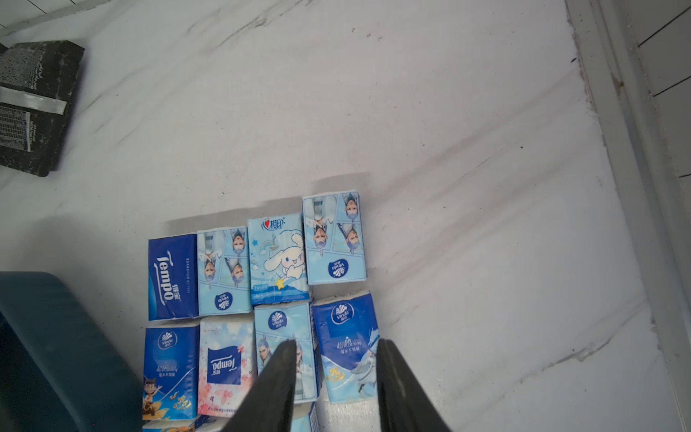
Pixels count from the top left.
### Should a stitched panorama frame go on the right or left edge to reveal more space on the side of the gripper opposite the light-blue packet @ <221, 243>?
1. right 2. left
1. right

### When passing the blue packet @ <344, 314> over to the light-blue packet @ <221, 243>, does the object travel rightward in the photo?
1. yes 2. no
2. no

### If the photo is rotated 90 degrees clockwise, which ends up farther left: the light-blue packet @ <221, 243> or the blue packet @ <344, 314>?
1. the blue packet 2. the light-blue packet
1. the blue packet

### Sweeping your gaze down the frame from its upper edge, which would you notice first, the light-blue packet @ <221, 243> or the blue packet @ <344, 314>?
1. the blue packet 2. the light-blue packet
2. the light-blue packet

